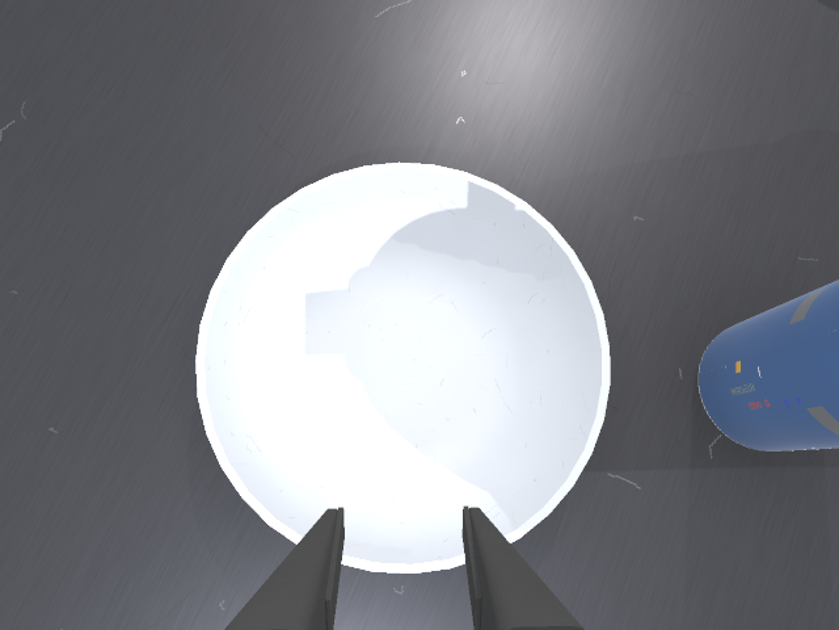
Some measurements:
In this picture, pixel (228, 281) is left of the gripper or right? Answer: Left
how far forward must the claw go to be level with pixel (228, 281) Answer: Roughly 11.6 cm
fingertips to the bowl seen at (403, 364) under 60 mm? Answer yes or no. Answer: No
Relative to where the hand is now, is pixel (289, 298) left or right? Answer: Left
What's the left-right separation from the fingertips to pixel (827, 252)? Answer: Right by 18.4 cm
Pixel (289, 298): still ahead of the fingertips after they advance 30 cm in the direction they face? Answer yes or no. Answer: No
